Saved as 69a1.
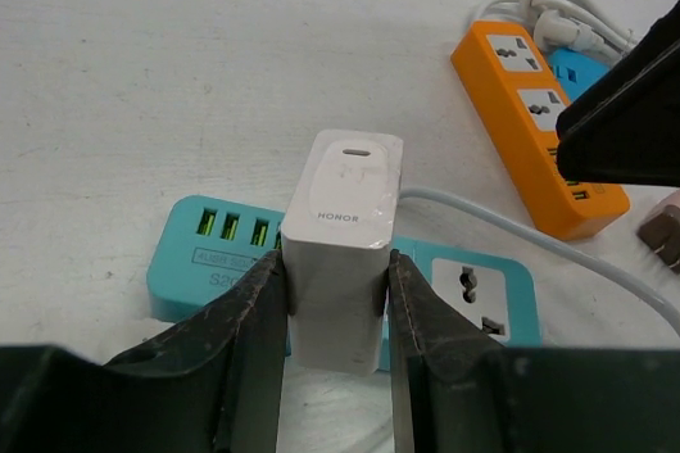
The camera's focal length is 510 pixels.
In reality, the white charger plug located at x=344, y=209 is 1.1 inches wide.
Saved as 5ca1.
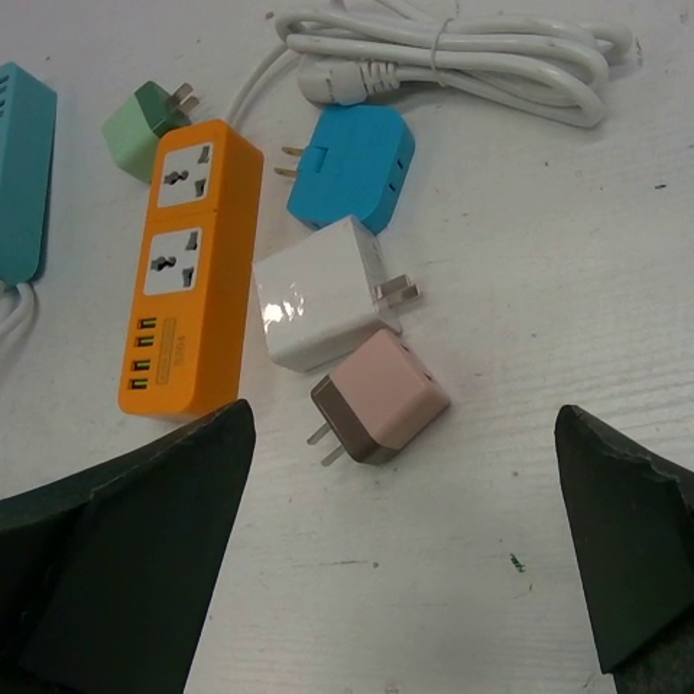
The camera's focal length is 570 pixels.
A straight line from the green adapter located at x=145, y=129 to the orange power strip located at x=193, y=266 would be 4.3 inches long.
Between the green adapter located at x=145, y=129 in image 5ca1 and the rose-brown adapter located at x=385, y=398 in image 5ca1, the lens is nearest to the rose-brown adapter.
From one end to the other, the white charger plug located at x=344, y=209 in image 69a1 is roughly 3.0 inches.
